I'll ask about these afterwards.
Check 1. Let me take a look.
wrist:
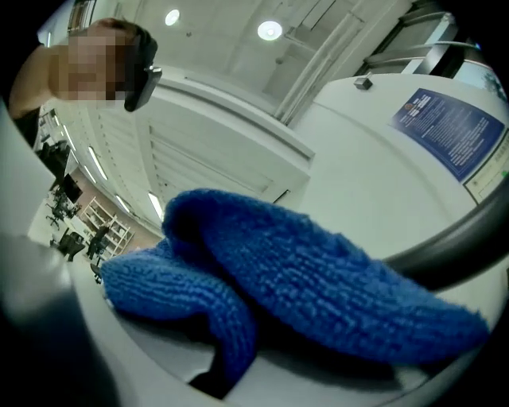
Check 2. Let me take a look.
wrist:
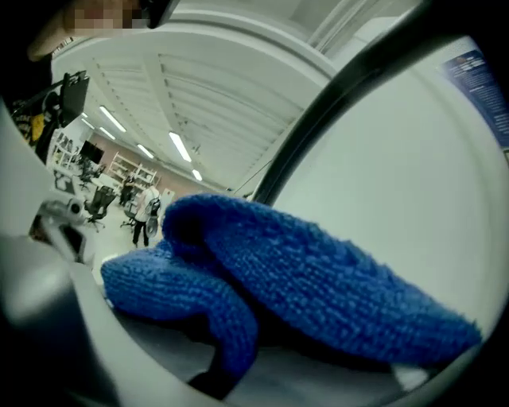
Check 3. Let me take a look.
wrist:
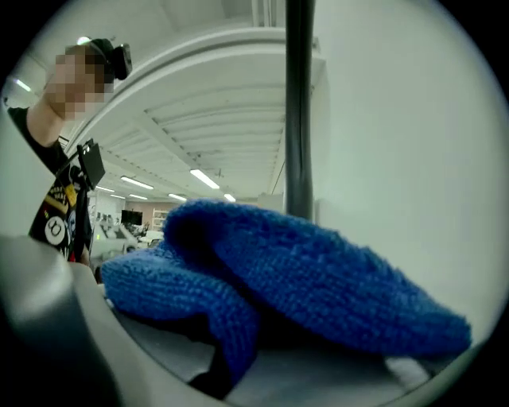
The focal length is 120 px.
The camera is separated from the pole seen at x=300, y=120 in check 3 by 0.11 m.
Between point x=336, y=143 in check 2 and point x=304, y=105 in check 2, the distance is 0.41 m.
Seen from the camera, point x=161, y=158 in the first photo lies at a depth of 1.46 m.
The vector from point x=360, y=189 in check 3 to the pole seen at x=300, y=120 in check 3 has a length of 0.52 m.
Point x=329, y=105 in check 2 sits 0.07 m from the camera.
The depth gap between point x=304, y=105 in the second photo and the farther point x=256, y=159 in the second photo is 1.55 m.
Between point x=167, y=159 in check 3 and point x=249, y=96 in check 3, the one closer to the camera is point x=249, y=96 in check 3.
